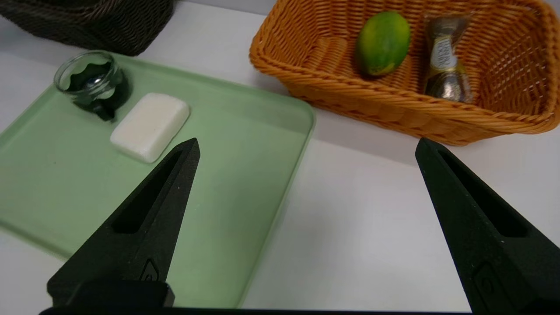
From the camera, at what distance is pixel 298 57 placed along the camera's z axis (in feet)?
1.24

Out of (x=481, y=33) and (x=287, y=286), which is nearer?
(x=287, y=286)

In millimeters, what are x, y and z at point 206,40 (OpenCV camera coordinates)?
(-121, -190, 450)

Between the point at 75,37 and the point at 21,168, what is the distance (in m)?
0.20

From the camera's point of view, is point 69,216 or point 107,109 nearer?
point 69,216

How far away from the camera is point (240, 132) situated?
1.166 ft

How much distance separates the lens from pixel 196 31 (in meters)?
0.46

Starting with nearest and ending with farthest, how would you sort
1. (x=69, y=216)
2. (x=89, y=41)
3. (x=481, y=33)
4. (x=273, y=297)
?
(x=273, y=297), (x=69, y=216), (x=481, y=33), (x=89, y=41)

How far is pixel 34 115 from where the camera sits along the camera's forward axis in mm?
393

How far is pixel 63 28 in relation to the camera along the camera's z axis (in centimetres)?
39.9

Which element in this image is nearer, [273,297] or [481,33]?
[273,297]

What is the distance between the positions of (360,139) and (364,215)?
0.09m

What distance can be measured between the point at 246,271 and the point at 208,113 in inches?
8.08

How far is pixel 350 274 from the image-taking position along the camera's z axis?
0.879 ft

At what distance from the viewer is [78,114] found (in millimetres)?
390

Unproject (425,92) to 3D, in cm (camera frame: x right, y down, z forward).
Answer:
(16.7, -7.9, 32.8)

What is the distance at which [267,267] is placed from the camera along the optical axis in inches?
10.90

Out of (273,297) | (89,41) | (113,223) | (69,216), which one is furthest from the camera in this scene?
(89,41)

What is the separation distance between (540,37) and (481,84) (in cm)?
7.1

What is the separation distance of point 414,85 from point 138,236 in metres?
0.38

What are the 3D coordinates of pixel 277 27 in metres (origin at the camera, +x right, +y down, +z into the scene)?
(-0.006, -0.156, 0.334)

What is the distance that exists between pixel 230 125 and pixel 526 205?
1.102 feet

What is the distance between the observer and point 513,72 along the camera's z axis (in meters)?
0.30
